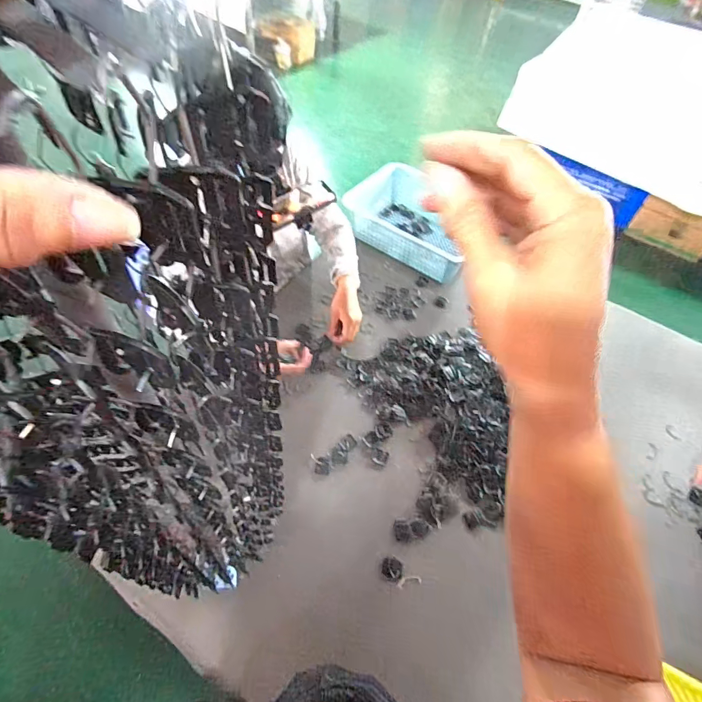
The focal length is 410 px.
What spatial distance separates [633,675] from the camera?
0.231m

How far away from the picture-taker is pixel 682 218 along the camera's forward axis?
2.188 meters

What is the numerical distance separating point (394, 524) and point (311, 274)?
654 mm

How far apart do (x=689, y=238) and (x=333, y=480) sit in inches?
96.46

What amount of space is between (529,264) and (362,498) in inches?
27.03

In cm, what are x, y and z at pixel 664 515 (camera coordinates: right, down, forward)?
(62.0, 32.6, 81.3)

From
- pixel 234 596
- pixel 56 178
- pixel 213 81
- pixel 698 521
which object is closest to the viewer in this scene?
pixel 56 178

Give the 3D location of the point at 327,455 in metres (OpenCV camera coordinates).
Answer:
(-0.047, 0.208, 0.813)

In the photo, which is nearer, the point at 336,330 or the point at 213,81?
the point at 213,81

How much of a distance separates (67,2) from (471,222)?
0.151 m

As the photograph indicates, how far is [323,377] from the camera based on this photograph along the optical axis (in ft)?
2.998

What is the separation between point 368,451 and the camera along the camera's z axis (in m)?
0.827

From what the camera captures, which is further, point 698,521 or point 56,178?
point 698,521

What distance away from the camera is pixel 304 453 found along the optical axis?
0.813m

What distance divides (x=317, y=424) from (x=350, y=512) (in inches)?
7.32

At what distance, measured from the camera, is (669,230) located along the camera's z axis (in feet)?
7.520

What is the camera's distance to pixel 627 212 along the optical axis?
2390 mm

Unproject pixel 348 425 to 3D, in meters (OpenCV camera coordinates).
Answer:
(-0.006, 0.155, 0.857)

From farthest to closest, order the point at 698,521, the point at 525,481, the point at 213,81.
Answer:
the point at 698,521 → the point at 525,481 → the point at 213,81

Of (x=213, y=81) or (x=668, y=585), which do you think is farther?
(x=668, y=585)

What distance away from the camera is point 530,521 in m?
0.240

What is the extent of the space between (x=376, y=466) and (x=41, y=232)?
772 millimetres

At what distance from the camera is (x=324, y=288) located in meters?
1.075
